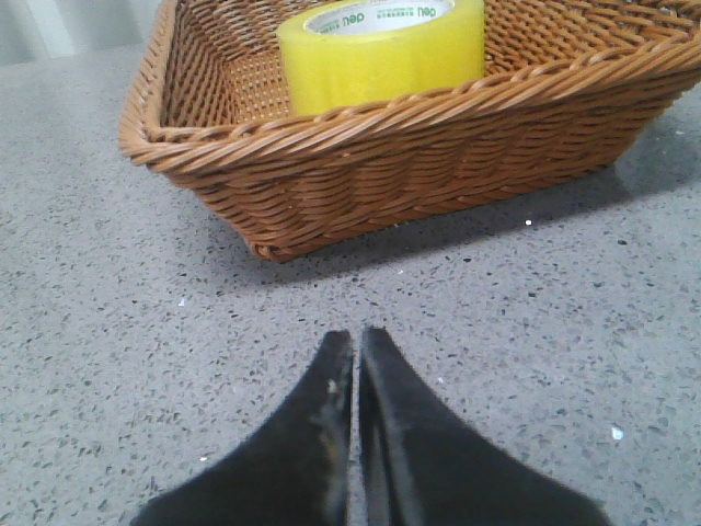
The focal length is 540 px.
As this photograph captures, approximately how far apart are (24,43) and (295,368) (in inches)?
22.88

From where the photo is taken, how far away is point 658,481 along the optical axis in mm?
132

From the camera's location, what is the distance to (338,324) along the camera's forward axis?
190 millimetres

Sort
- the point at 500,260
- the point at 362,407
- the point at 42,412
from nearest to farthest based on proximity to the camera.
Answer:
the point at 362,407
the point at 42,412
the point at 500,260

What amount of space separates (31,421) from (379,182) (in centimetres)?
13.9

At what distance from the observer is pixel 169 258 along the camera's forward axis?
23.6 cm

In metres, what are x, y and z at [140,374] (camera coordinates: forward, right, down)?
(0.182, -0.071, 0.045)

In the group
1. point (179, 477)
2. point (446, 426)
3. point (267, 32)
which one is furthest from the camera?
point (267, 32)

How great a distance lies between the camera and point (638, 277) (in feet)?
0.624

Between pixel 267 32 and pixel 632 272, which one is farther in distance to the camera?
pixel 267 32

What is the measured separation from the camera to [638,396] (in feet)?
0.499

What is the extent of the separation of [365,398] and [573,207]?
0.167 m

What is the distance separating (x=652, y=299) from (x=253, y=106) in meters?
0.254

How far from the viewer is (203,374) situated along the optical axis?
17.9 centimetres

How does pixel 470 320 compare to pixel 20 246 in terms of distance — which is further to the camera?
pixel 20 246

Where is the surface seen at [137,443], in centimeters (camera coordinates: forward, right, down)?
(16.0, -6.3, 5.9)

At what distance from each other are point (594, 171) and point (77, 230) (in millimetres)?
245

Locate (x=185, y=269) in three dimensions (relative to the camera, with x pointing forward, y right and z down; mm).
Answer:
(228, -70, 12)

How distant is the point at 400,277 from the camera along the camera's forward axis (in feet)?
0.678

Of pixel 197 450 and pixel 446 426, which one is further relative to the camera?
pixel 197 450

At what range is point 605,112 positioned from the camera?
0.666 ft

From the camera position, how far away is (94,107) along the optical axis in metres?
0.420

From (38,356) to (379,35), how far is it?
186mm
